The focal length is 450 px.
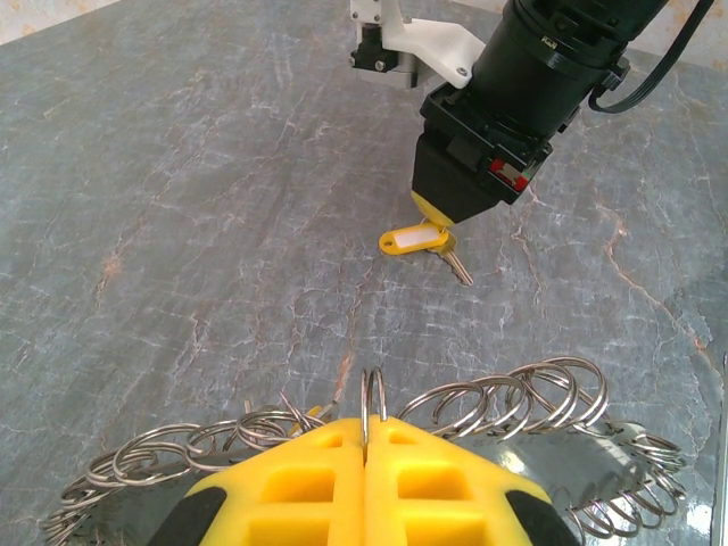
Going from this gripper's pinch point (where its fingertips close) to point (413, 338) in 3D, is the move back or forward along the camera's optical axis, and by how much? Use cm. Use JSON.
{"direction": "forward", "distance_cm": 17.3}

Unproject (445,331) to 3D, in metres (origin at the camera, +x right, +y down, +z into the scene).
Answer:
(0.052, 0.035, 0.270)

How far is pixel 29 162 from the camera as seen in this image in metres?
0.354

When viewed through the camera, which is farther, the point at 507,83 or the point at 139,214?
the point at 139,214

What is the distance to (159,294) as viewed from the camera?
279 millimetres

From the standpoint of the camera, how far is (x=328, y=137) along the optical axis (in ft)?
1.282

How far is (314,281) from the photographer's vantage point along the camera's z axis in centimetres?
29.0

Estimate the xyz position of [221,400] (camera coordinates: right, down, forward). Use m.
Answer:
(-0.073, 0.067, 0.237)

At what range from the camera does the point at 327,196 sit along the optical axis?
1.124 feet

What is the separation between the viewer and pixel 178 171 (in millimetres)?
354

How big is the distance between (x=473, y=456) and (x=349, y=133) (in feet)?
1.175

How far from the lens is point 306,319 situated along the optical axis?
0.892 feet

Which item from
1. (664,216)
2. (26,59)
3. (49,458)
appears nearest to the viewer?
(49,458)

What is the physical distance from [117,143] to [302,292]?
8.85 inches

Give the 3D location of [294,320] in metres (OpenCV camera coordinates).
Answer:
(-0.039, 0.028, 0.271)

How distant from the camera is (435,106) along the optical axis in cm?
21.8

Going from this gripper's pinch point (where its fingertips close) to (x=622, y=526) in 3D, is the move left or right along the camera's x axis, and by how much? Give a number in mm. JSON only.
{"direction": "right", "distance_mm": 121}

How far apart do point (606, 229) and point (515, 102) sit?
164 mm

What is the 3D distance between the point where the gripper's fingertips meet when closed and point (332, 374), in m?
0.158

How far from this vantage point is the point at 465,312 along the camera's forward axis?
28.0cm

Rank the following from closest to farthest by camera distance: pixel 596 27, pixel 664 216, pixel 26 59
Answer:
pixel 596 27 → pixel 664 216 → pixel 26 59

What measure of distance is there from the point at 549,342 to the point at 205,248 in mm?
230

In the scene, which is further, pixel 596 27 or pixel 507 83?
pixel 507 83

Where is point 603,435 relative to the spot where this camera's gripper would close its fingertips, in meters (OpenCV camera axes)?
(0.064, 0.008, 0.025)

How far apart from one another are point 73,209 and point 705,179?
0.505 m

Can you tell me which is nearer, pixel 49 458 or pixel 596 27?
pixel 596 27

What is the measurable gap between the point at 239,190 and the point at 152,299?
11.0 centimetres
